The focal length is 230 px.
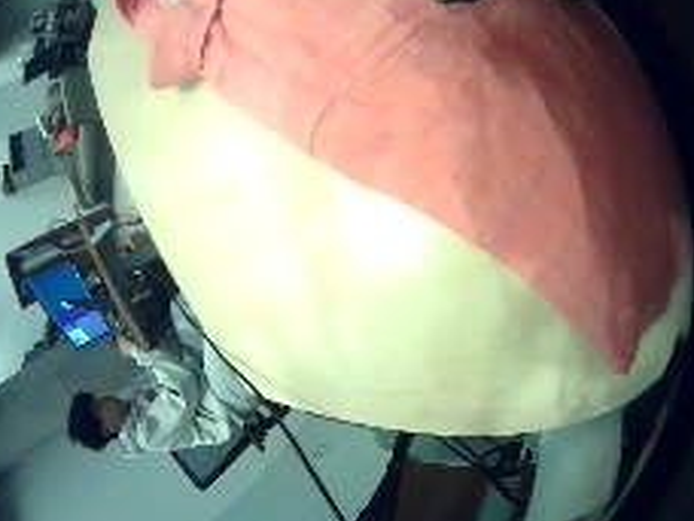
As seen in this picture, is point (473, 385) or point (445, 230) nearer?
point (445, 230)

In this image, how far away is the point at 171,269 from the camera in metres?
0.254

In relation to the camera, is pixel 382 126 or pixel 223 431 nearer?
pixel 382 126

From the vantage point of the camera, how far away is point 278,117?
0.097 metres

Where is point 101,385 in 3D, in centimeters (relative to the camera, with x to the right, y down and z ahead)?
(-184.9, 101.8, 94.0)

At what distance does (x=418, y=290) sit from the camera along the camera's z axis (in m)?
0.115

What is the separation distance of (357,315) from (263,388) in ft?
0.726

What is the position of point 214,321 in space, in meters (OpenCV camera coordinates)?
(-0.164, 0.078, 0.247)

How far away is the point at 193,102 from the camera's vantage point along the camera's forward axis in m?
0.120

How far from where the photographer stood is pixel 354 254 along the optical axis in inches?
4.82

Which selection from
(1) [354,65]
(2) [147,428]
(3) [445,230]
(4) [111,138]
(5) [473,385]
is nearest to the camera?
(1) [354,65]

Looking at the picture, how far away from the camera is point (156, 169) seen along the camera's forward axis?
0.570ft

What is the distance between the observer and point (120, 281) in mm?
626

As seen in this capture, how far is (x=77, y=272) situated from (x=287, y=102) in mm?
1786

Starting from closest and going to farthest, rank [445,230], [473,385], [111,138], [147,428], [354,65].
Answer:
[354,65]
[445,230]
[473,385]
[111,138]
[147,428]

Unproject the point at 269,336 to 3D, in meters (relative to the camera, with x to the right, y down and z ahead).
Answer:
(-0.070, 0.072, 0.197)

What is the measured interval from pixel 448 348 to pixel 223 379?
84.0 centimetres

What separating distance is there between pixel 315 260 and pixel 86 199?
4012 millimetres

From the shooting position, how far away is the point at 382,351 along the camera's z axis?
0.142 m

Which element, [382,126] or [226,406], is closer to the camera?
[382,126]

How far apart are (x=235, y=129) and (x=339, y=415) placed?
0.261 metres

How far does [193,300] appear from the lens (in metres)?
0.257

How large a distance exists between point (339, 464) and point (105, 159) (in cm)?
402.7
